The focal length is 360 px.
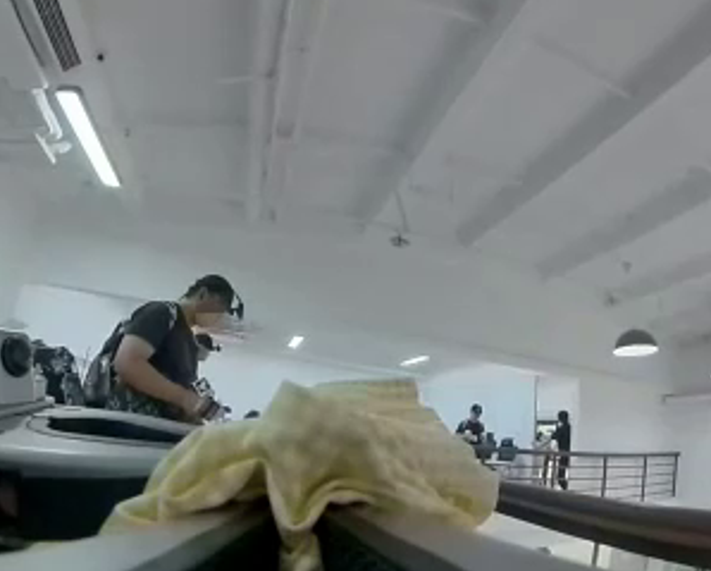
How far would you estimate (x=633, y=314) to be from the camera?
206.54 inches

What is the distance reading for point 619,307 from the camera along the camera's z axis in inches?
209.52

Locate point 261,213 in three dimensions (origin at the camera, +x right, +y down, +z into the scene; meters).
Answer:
(-1.139, -0.897, 4.327)

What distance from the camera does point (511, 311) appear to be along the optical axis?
16.829 ft

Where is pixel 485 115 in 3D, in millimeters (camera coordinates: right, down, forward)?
(1169, -1506, 3084)

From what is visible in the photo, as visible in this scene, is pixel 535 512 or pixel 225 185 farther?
pixel 225 185

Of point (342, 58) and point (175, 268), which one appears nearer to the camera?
point (342, 58)

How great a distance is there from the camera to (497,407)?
247.12 inches

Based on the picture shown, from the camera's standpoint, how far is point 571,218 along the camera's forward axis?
4175 mm

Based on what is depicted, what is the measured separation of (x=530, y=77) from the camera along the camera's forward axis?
2643 millimetres

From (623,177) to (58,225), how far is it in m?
6.573

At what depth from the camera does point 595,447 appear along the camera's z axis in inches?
198.02

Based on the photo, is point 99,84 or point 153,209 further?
point 153,209

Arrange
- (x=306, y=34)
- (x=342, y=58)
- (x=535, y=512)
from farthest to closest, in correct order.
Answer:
(x=342, y=58), (x=306, y=34), (x=535, y=512)

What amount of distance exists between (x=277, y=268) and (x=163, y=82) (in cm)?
252.2

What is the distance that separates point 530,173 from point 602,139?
2.864 feet

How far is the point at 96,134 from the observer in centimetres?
231.6

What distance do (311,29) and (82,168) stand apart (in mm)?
2980

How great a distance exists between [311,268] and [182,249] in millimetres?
1663

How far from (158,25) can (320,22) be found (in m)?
1.226

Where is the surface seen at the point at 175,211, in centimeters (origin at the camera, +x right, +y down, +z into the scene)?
(-225.7, -98.8, 422.9)

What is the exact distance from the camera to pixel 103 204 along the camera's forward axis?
155.05 inches

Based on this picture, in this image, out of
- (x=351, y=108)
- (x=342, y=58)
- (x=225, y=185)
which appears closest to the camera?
(x=342, y=58)
